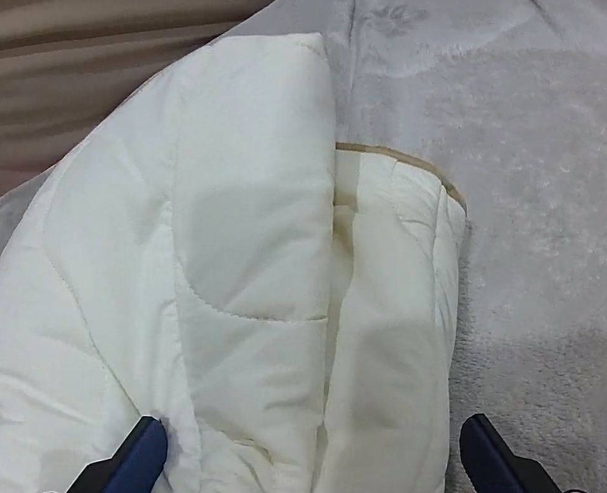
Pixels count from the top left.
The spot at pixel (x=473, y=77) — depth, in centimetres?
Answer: About 22.1 cm from the camera.
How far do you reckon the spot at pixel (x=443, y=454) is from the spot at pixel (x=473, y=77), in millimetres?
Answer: About 226 mm, straight-line.
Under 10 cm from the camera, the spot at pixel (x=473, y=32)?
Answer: No.
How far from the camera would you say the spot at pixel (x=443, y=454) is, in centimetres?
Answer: That's 8.9 cm.
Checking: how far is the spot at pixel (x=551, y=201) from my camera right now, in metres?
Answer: Looks like 0.151 m.
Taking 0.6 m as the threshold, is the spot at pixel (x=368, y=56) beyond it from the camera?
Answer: No.
